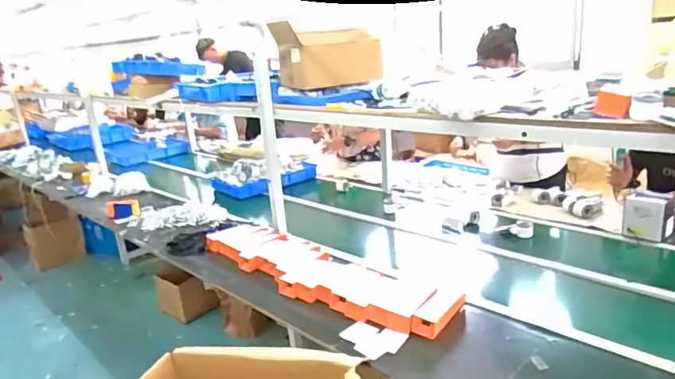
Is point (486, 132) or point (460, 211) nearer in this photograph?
point (486, 132)

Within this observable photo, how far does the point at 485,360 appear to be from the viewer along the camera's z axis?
3.883 ft

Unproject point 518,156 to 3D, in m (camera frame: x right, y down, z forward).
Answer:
(0.892, -0.163, 2.389)

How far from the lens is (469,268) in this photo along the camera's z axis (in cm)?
254.6

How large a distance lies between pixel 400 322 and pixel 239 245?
0.746m

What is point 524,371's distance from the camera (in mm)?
1122

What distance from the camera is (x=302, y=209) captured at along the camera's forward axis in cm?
278.0

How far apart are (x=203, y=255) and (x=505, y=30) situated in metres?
1.646

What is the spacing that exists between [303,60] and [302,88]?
0.365 feet

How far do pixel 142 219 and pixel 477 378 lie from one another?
1716mm

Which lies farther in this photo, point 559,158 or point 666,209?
point 559,158

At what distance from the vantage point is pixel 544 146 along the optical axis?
2.212 meters

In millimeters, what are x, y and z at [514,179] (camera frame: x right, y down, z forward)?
(879, -49, 2407)

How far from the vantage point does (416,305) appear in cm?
133.8

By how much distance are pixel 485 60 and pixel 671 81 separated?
111.8 centimetres

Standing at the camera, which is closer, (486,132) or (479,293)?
(486,132)

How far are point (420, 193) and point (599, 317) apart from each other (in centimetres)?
92.5

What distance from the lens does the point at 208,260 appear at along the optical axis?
72.55 inches

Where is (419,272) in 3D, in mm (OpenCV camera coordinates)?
(412, 416, 2425)

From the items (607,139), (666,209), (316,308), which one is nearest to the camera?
(316,308)

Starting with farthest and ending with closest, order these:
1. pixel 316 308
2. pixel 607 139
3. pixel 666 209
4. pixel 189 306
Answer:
pixel 189 306 > pixel 607 139 > pixel 666 209 > pixel 316 308

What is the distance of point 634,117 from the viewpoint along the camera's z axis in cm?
107.3

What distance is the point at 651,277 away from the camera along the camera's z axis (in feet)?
5.452
